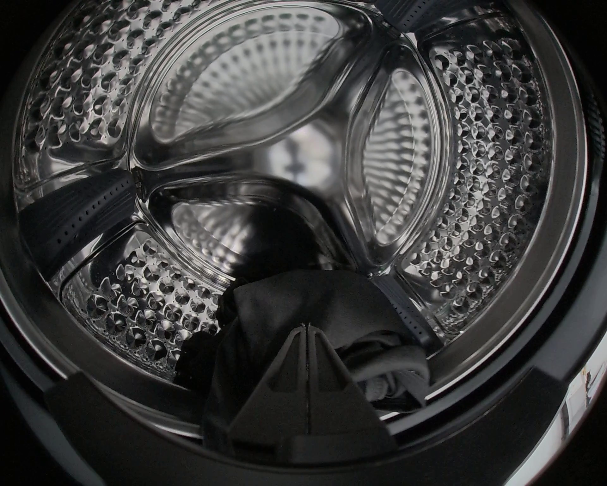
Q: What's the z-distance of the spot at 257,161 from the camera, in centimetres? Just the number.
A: 17.2
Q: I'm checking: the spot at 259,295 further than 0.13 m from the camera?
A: No.
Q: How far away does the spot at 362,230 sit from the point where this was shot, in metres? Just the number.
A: 0.237
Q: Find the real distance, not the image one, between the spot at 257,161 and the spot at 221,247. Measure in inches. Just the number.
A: 5.9
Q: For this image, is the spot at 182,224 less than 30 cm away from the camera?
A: Yes.
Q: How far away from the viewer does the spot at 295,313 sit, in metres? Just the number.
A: 0.085
